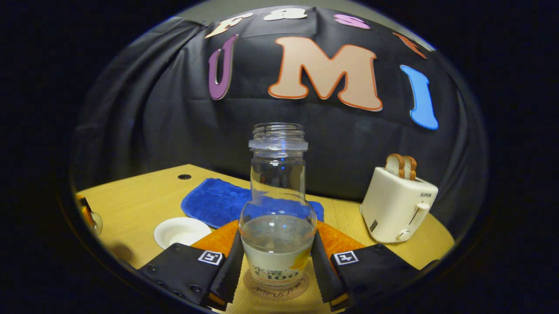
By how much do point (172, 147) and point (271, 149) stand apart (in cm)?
65.2

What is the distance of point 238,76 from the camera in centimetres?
34.8

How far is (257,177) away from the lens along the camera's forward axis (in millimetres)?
90

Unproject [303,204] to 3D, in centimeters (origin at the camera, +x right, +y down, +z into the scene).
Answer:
(1.8, 3.2, 9.7)

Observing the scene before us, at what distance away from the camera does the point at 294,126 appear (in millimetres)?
87

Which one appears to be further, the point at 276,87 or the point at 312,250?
the point at 276,87

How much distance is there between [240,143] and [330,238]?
0.464 meters

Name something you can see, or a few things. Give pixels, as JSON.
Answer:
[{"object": "coaster", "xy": [275, 291]}]

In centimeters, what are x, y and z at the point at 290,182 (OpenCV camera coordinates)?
(0.7, 1.2, 8.8)

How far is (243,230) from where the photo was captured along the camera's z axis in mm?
91

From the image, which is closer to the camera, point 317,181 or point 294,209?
point 294,209

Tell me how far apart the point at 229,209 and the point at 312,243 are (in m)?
0.219

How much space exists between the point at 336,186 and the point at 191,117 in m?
0.663

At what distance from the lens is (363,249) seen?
0.060 metres

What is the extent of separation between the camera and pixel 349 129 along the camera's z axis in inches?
13.88

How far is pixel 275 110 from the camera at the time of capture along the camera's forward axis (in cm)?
38.5

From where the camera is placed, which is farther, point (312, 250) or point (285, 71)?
point (285, 71)

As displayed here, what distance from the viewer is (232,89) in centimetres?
38.1
